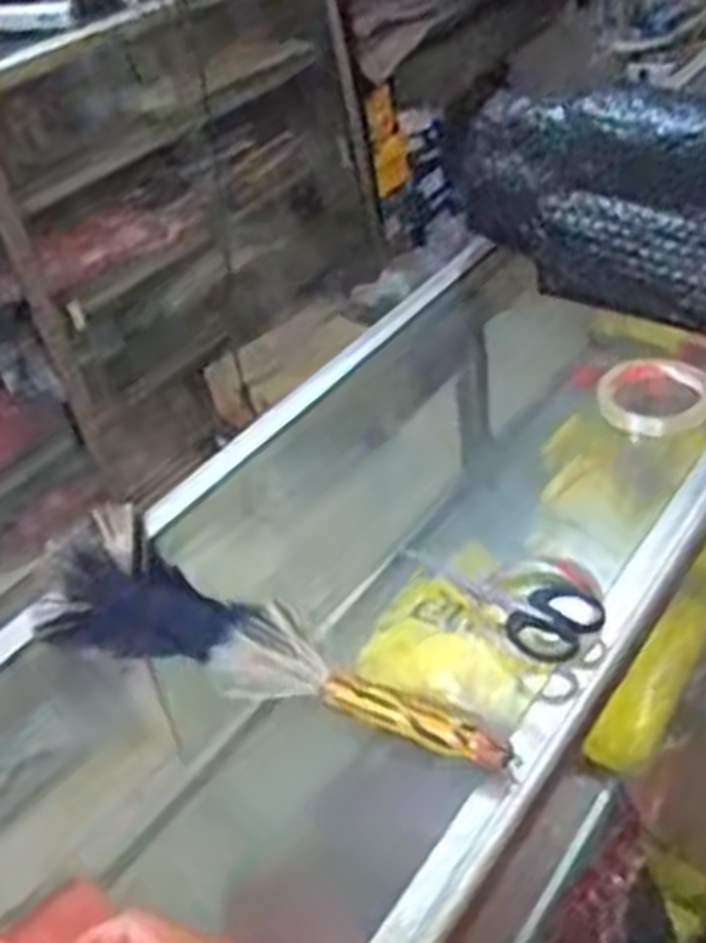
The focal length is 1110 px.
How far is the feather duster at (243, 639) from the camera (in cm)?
68.2
